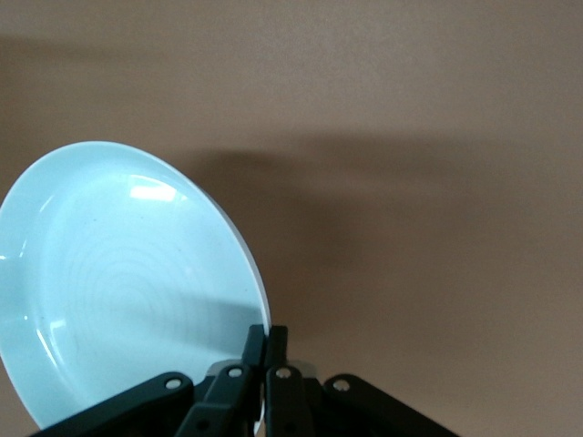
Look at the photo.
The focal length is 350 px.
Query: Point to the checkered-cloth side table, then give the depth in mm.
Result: Not in view.
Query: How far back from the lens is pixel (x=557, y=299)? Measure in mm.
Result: 316 millimeters.
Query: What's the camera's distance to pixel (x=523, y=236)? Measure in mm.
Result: 302 millimeters.
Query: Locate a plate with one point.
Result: (x=118, y=283)
